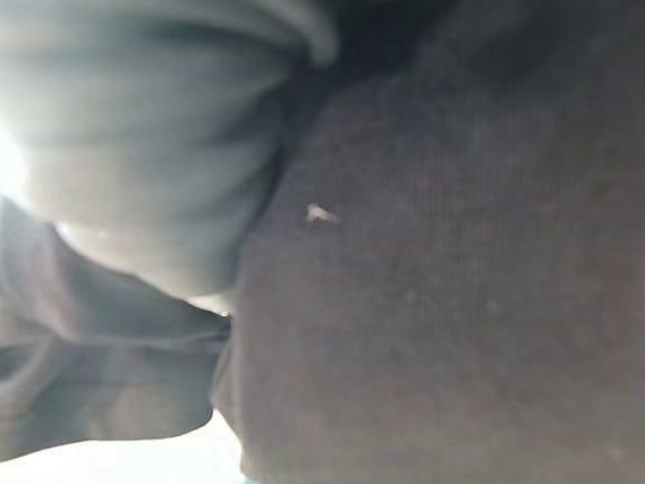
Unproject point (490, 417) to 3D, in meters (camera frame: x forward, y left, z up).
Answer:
(0.062, -0.030, -0.031)

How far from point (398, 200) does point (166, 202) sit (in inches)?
1.72

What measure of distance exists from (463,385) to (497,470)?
0.062ft

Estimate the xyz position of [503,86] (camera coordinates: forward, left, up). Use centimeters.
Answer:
(6.3, -3.2, 2.8)

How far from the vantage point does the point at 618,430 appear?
55mm

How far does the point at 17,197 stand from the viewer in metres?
0.062

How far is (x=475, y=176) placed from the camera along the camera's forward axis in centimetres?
6.3

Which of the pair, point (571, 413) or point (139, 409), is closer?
point (571, 413)

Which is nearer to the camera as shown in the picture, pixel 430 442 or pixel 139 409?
pixel 430 442

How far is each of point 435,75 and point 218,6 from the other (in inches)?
1.60

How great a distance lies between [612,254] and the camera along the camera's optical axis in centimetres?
5.7

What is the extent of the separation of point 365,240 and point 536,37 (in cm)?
4.7

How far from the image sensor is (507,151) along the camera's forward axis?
6.2 centimetres

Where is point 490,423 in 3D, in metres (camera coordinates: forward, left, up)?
(0.062, -0.030, -0.032)

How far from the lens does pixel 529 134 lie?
0.062 meters

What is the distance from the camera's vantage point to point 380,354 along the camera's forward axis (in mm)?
66

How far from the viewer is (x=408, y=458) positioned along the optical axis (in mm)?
67

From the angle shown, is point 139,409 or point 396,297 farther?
point 139,409

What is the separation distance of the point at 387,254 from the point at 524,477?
0.160 ft

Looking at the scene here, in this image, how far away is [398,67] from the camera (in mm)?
69

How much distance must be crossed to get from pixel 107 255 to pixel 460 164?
0.238 ft
